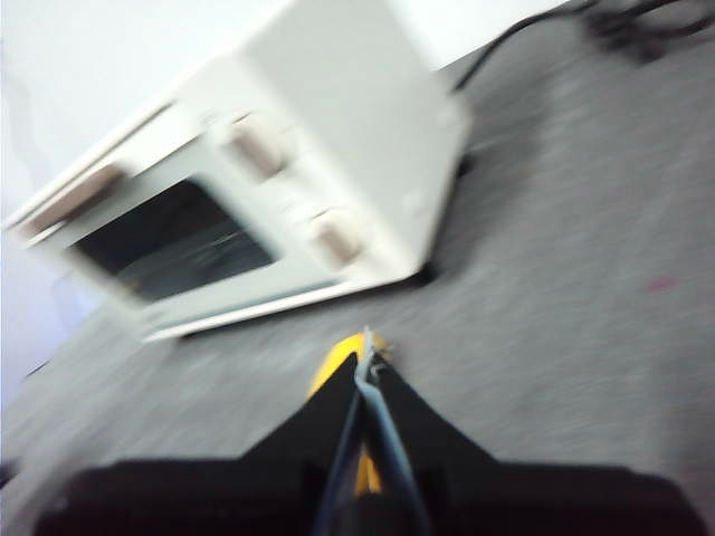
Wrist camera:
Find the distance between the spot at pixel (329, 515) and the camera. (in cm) 7.6 centimetres.
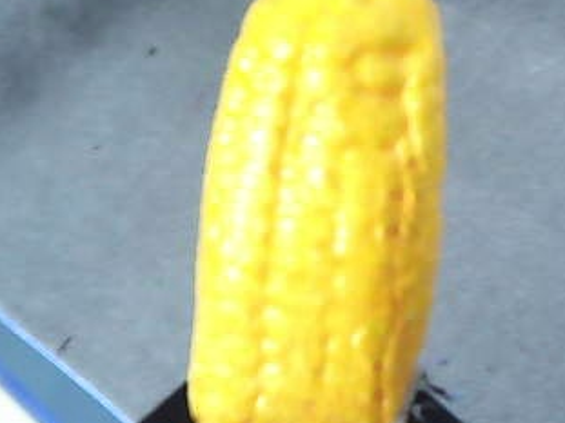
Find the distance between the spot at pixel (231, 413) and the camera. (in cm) 10.8 centimetres.
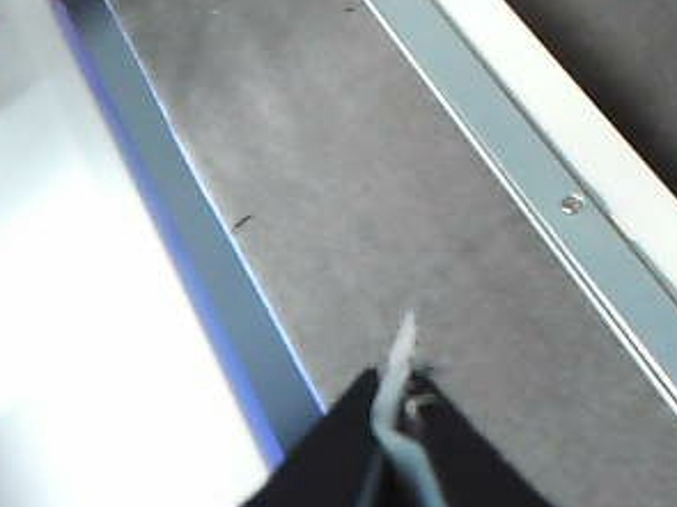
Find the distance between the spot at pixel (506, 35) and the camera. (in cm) 36.6 centimetres.
